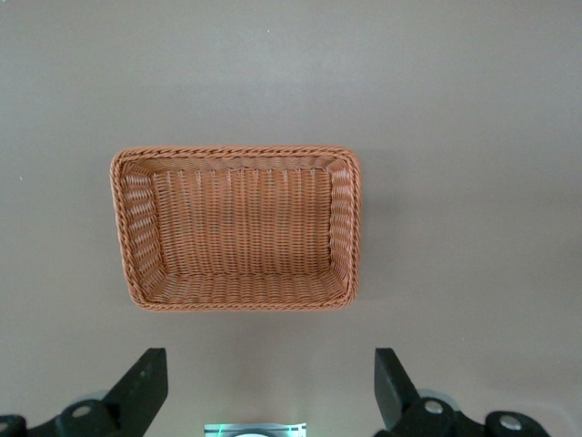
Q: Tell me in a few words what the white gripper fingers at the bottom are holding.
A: The fingers are black, and hold nothing.
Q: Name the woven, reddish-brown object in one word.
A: Basket
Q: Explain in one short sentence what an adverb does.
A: An adverb modifies a verb, an adjective, or another adverb.
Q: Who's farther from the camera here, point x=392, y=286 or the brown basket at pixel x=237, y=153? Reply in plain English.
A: Point x=392, y=286 is the more distant one.
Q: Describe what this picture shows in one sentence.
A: An empty rectangular woven basket sits on a plain grey surface, with two black gripper fingers reaching in from the bottom corners and a small pale teal-edged object at the bottom edge.
